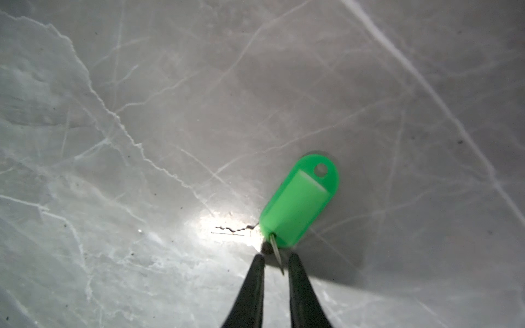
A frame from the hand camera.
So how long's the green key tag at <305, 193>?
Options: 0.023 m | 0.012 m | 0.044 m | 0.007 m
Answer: 0.044 m
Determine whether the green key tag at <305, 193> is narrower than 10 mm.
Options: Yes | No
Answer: No
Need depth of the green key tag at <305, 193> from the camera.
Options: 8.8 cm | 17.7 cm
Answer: 8.8 cm
